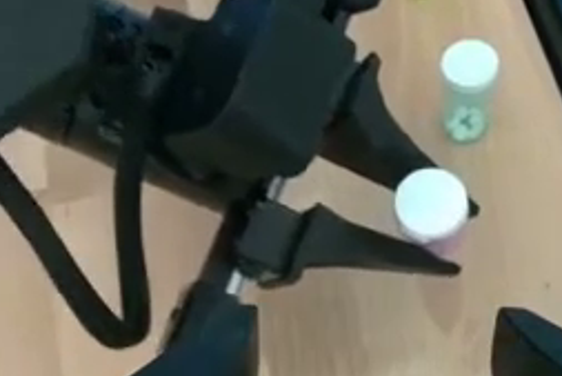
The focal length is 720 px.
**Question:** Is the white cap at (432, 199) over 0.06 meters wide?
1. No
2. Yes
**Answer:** 1

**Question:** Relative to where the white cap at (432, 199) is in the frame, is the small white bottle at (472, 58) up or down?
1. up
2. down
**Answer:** 1

